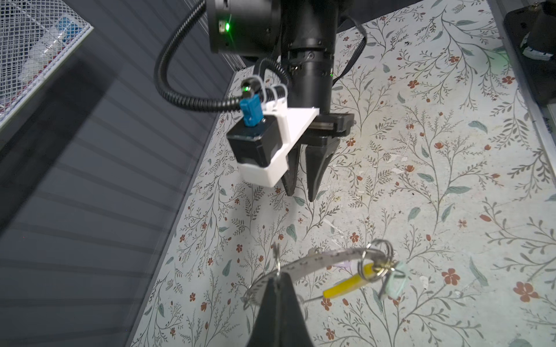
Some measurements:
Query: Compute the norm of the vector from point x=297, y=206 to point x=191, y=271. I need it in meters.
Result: 0.291 m.
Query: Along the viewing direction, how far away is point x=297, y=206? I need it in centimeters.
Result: 39.8 cm.
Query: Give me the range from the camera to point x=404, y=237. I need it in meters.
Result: 0.292 m.
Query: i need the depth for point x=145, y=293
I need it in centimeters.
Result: 51.6 cm.
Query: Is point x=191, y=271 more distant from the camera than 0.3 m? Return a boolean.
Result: True
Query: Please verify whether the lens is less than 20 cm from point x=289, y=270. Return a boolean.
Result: True
